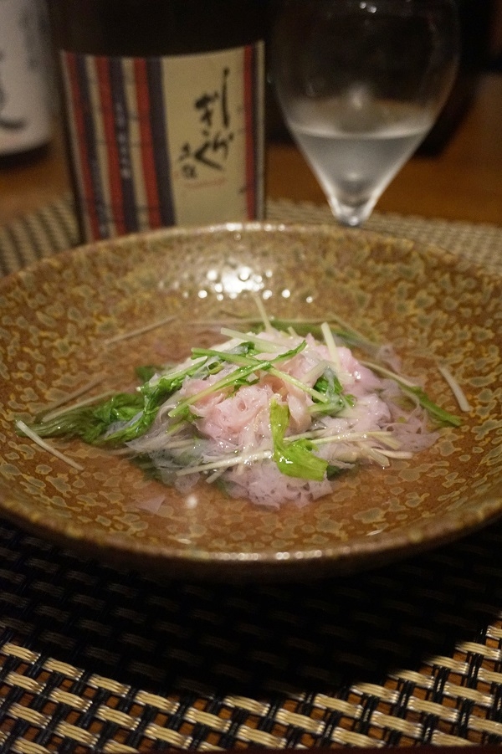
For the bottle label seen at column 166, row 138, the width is 7 centimeters.
